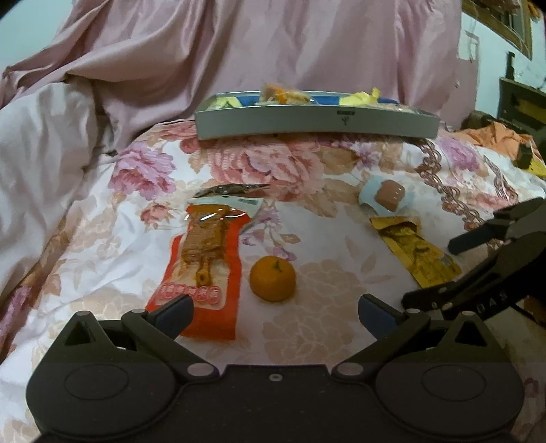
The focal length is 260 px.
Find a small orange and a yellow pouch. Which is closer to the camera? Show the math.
Small orange: pixel (272, 278), depth ≈ 18.7 cm
Yellow pouch: pixel (415, 254), depth ≈ 22.4 cm
Compare the depths: 18.7 < 22.4
Closer: small orange
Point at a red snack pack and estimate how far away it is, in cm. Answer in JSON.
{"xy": [205, 262], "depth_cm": 19.3}
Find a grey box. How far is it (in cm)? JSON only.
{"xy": [317, 119], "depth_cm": 28.7}
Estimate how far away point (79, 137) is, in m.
0.274
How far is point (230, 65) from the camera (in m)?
0.513
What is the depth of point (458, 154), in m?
0.330
